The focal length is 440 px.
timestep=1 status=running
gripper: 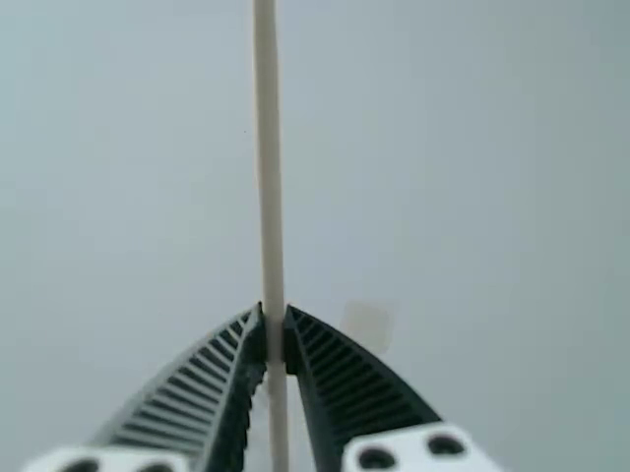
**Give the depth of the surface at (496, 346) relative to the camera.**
54.6 cm

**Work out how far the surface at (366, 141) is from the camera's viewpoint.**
52.4 cm

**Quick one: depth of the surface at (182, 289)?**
45.7 cm

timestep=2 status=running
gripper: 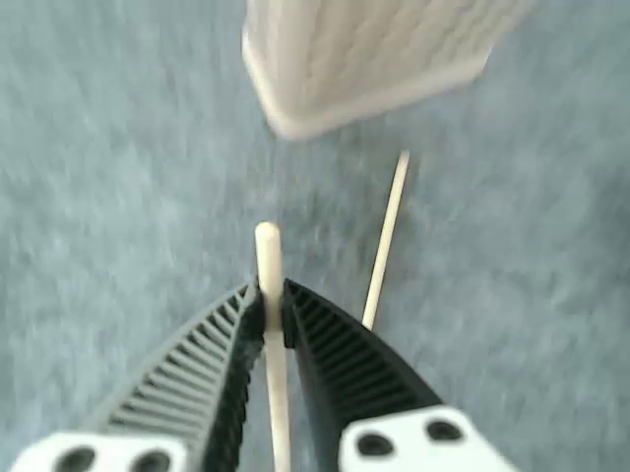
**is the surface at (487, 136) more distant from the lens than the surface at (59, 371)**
Yes

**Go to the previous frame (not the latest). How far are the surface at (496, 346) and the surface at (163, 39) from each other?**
52.4 cm

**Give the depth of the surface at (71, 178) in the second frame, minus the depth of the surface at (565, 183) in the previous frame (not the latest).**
-34.1 cm

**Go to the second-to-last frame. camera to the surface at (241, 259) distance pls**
48.0 cm

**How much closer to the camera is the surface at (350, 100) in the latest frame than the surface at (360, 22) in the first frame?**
28.4 cm

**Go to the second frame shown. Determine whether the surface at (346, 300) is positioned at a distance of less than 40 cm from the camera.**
Yes

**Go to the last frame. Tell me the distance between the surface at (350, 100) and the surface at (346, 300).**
11.0 cm

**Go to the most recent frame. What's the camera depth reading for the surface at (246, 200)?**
24.8 cm

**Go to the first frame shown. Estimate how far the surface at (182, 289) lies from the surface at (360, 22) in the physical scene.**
37.1 cm

